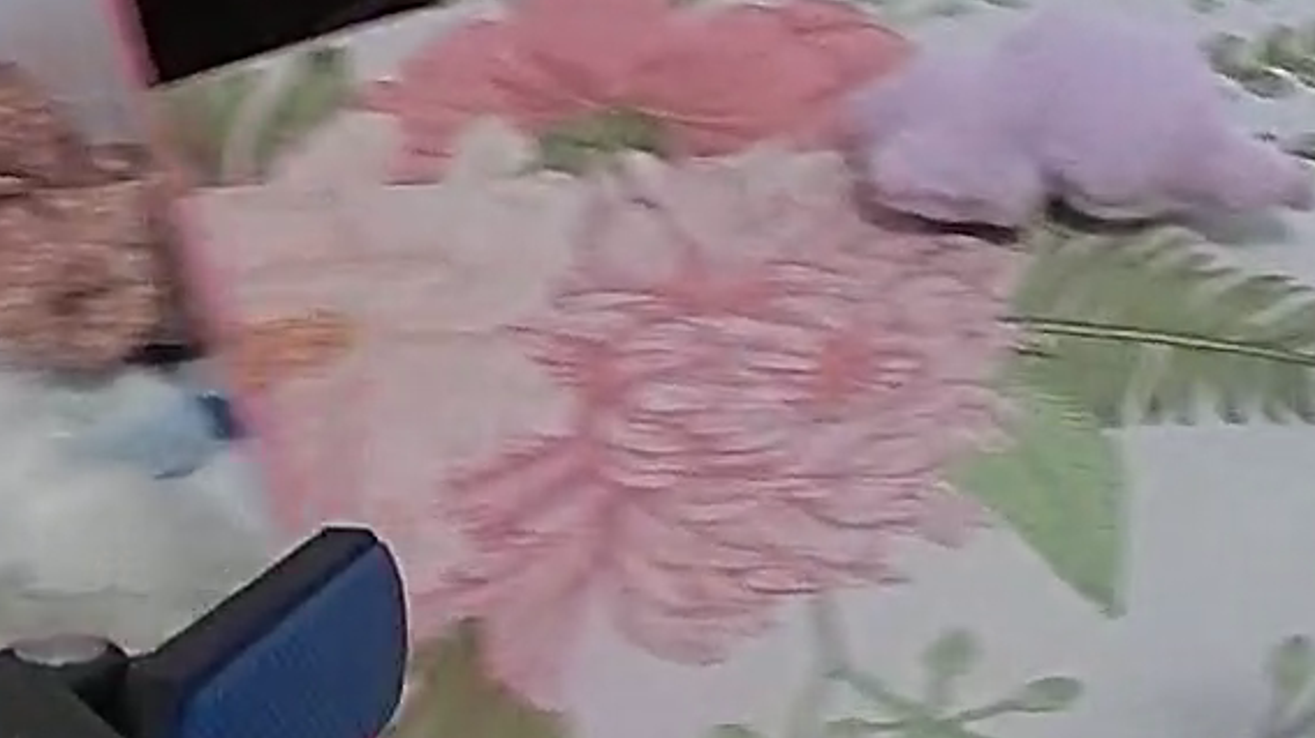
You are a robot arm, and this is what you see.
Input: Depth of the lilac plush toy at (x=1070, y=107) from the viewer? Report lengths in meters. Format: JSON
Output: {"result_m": 0.46}
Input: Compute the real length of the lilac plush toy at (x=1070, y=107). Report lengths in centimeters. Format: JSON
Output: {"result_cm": 10}
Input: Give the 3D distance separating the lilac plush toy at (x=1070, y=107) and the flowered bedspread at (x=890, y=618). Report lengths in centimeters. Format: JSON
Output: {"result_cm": 15}
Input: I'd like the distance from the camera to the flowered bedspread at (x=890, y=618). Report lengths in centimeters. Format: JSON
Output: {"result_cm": 37}
